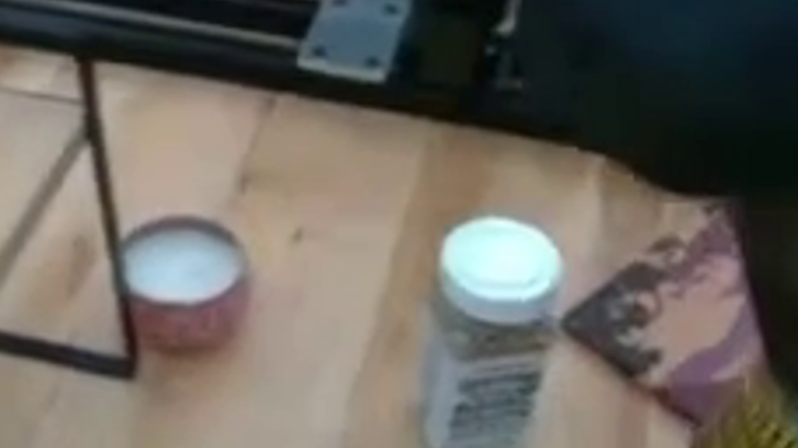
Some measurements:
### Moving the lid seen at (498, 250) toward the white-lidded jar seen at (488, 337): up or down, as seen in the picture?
down

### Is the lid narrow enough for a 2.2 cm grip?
no

